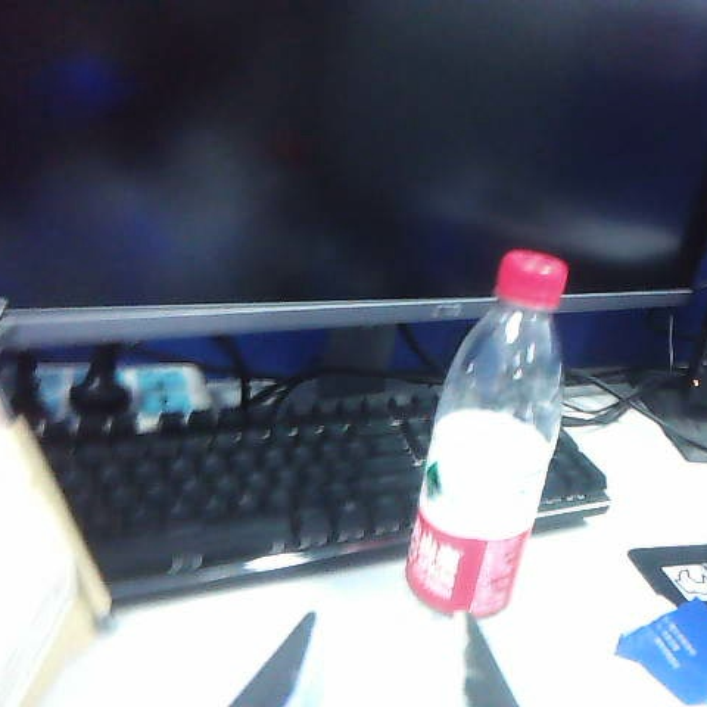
<question>Is the keyboard @ (251, 473) located at the right of the gripper, in this picture? Yes or no?</question>
<answer>No.</answer>
